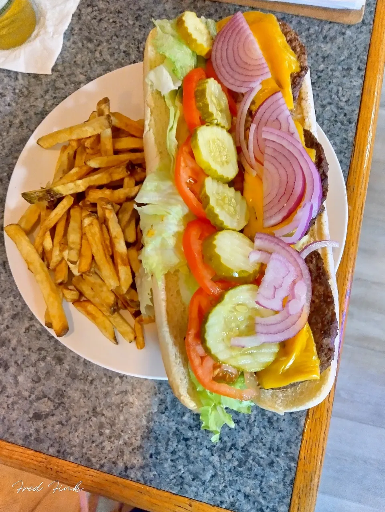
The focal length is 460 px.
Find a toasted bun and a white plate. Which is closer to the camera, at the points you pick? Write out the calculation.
Toasted bun: at (171, 283), depth ≈ 34.7 cm
White plate: at (42, 172), depth ≈ 40.2 cm
Compare the depths: 34.7 < 40.2
Answer: toasted bun
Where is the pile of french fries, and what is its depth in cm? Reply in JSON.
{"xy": [89, 225], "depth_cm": 35.5}
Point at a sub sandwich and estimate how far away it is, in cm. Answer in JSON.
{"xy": [237, 217], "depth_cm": 33.2}
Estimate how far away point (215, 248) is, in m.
0.310
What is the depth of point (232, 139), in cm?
35.6
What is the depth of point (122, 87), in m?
0.427
